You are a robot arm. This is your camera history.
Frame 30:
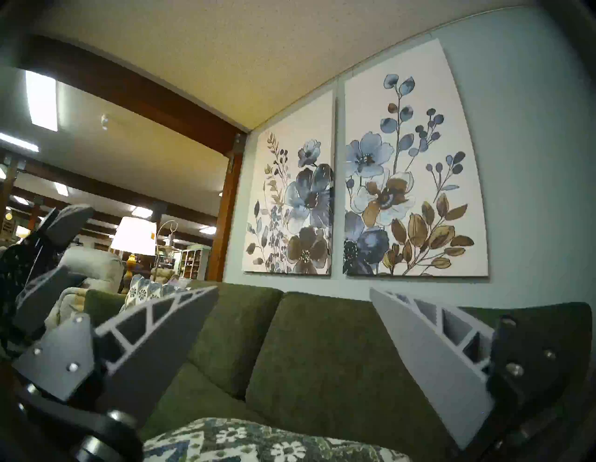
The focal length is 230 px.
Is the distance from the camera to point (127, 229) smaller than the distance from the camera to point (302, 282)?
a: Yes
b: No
b

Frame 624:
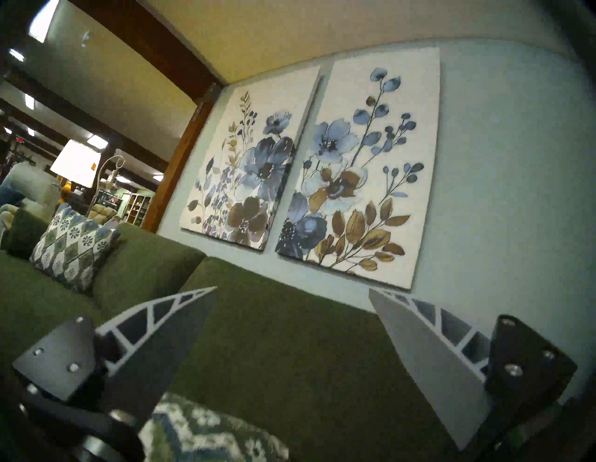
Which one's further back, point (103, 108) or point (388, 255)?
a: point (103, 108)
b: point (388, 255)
a

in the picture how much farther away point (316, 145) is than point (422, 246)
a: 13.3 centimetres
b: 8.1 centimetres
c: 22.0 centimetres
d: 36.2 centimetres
d

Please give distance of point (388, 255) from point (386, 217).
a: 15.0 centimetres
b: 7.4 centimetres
a

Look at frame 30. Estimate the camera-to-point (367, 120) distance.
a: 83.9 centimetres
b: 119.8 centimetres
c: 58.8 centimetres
b

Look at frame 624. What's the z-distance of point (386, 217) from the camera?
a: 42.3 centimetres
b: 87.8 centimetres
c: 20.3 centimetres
b

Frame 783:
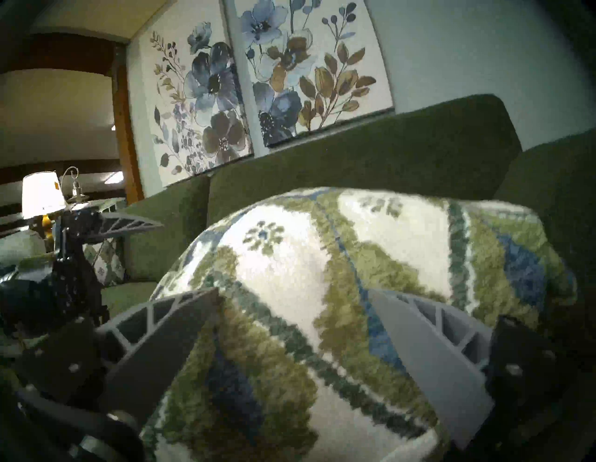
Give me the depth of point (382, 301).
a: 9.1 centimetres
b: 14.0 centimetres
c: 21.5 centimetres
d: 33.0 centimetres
a

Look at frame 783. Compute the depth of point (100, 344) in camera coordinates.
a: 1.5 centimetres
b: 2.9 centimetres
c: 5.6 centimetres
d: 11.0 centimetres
c

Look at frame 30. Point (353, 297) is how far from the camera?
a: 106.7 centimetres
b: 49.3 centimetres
a

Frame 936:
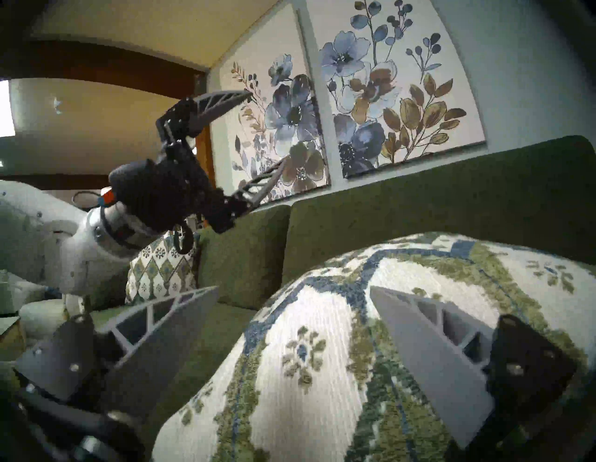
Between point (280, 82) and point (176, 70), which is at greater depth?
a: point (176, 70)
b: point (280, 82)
a

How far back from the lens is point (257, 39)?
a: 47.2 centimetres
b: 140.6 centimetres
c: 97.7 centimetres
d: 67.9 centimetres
b

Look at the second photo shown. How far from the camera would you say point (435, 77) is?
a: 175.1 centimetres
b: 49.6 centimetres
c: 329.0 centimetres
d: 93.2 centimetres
d

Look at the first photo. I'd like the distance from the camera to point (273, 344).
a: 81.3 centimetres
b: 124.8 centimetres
a

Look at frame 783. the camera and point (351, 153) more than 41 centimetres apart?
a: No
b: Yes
b

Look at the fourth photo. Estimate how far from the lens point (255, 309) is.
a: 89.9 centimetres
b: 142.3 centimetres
a

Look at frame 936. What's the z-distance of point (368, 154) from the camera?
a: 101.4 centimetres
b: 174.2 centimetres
a

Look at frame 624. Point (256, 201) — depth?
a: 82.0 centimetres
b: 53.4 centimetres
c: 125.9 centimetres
c

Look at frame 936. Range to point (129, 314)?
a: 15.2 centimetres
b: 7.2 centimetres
b

